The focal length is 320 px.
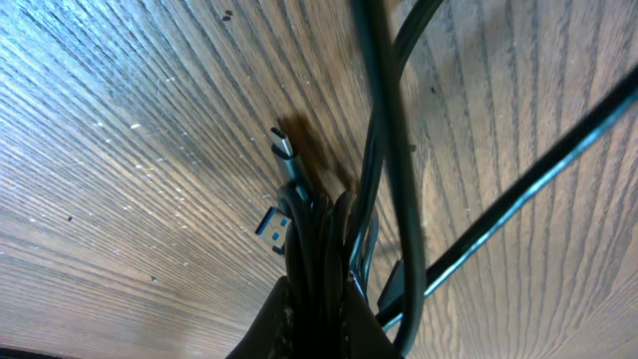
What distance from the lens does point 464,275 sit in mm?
212

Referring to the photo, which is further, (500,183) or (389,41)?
(500,183)

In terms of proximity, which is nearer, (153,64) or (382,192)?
(153,64)

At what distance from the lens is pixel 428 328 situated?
30.9 cm

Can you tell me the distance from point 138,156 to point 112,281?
0.117 metres

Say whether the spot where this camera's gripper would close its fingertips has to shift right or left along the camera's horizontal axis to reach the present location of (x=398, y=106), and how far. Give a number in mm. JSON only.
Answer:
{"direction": "right", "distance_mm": 24}

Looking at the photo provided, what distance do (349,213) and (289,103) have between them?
0.146ft

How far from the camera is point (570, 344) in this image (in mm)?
410

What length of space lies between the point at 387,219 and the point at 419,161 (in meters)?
0.040

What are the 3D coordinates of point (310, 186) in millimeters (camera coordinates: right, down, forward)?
(-4, 3, 119)

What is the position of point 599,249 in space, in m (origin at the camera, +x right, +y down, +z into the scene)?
(0.167, 0.042, 0.192)

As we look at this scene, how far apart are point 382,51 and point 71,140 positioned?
10.1cm

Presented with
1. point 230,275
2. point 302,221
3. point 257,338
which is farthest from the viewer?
point 230,275

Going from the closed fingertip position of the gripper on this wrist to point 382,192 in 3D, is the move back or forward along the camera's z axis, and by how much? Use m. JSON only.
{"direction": "forward", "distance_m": 0.040}

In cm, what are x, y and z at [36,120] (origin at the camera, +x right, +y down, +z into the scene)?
(-8.6, -1.8, 9.7)

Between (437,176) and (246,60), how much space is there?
0.276 ft

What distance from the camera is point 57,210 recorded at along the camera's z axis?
0.434ft

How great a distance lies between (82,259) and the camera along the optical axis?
0.165 metres

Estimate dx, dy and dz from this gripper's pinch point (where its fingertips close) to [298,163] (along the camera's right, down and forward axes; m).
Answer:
(-0.007, -0.040, 0.018)

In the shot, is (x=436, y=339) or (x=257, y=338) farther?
(x=436, y=339)

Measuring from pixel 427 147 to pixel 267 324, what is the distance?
8.1cm

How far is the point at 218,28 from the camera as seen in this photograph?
8.0 cm

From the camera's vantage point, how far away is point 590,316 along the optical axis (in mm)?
311

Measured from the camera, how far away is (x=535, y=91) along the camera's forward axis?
9.9 cm

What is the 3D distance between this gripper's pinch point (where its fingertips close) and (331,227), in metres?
0.021

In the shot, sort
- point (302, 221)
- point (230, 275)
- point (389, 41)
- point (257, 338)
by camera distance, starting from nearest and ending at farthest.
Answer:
point (257, 338), point (389, 41), point (302, 221), point (230, 275)

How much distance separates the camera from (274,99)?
97 millimetres
